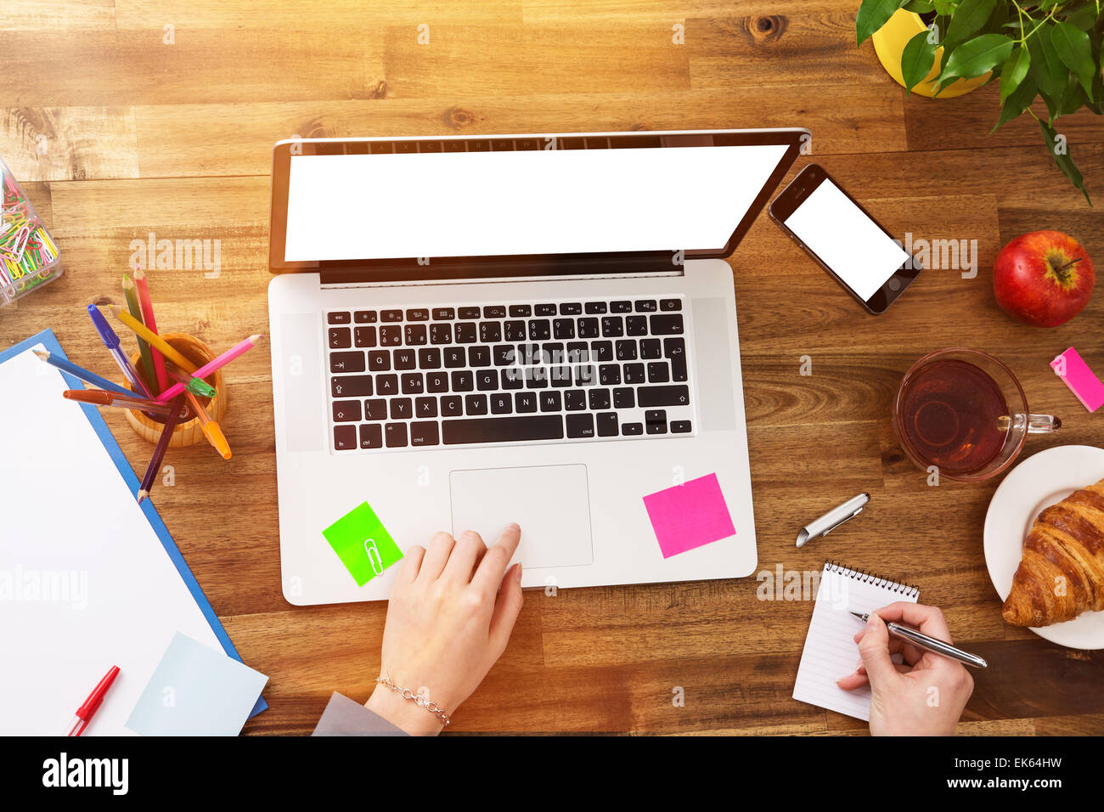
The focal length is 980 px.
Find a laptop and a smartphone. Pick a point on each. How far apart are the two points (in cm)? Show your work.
Laptop: at (511, 346), depth: about 73.1 cm
Smartphone: at (843, 239), depth: about 78.1 cm
Difference across the image: about 27.6 cm
Depth difference = 78.1 - 73.1 = 5.0 cm
Straight-line distance = sqrt(difference across the image^2 + depth difference^2) = sqrt(27.6^2 + 5.0^2) = 28.0 cm
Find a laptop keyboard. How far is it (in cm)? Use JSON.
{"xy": [508, 372], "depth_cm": 72.9}
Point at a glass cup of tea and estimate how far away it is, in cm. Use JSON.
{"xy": [964, 415], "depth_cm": 75.9}
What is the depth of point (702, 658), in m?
0.750
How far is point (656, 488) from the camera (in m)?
0.737
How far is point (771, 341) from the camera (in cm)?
77.6
